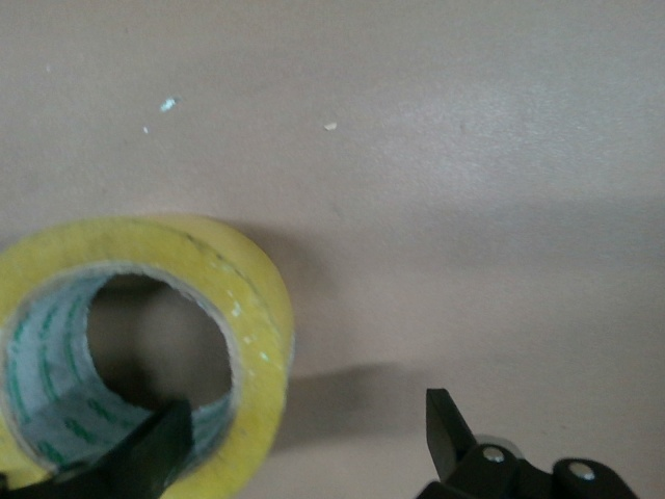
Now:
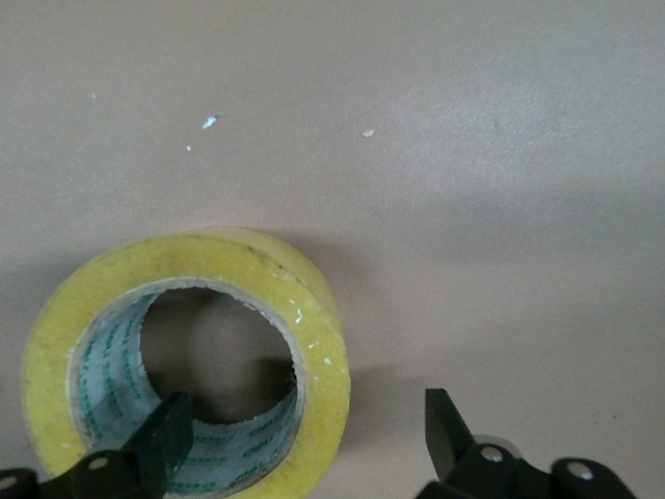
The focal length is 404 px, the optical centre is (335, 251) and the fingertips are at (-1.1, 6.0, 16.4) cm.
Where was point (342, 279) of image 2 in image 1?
[296, 273]
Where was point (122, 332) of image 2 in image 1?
[63, 314]
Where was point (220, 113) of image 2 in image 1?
[180, 96]
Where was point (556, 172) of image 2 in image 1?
[520, 178]
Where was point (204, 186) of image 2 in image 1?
[160, 170]
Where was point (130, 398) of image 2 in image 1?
[69, 383]
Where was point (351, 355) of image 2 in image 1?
[302, 351]
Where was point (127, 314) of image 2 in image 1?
[68, 296]
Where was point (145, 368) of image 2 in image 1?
[91, 353]
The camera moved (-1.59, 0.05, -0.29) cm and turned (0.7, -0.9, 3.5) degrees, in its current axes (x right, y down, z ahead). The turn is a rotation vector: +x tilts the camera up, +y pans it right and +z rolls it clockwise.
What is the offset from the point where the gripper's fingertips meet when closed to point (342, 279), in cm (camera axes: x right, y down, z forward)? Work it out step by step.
In image 1: (296, 273)
Lens distortion: small
With the camera's turn undone = (296, 273) rotated by (-0.7, 0.9, -3.5) degrees = (304, 280)
Parallax in x = 304 - 342 = -38 px
Pixels from centre = 304 - 335 = -31 px
Depth = (focal length × move right - pixels from centre × move ahead) / parallax = (404 × (-1.59) - (-31) × (-0.29)) / (-38) = (-642.36 - 8.99) / (-38) = -651.35 / (-38) = 17.1 cm
Right of the camera = (x - centre x) × depth / focal length = (342 - 335) × 17.1 / 404 = 0.3 cm
Down from the camera = (y - centre y) × depth / focal length = (279 - 251) × 17.1 / 404 = 1.2 cm
From the fingertips = (right, down, depth) - fingertips = (0.3, 1.2, 17.1) - (-1.1, 6.0, 16.4) = (1.4, -4.8, 0.7) cm
Is that point where the fingertips would close? no
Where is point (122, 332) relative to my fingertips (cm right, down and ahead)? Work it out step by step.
In image 1: (63, 314)
Lens distortion: small
With the camera's turn undone = (63, 314) rotated by (-0.7, 0.9, -3.5) degrees = (76, 335)
Parallax in x = 76 - 122 = -46 px
Pixels from centre = 76 - 335 = -259 px
Depth = (focal length × move right - pixels from centre × move ahead) / parallax = (404 × (-1.59) - (-259) × (-0.29)) / (-46) = (-642.36 - 75.11) / (-46) = -717.47 / (-46) = 15.6 cm
Right of the camera = (x - centre x) × depth / focal length = (122 - 335) × 15.6 / 404 = -8.2 cm
Down from the camera = (y - centre y) × depth / focal length = (332 - 251) × 15.6 / 404 = 3.1 cm
From the fingertips = (right, down, depth) - fingertips = (-8.2, 3.1, 15.6) - (-1.1, 6.0, 16.4) = (-7.1, -2.9, -0.8) cm
Is that point where the fingertips would close? no
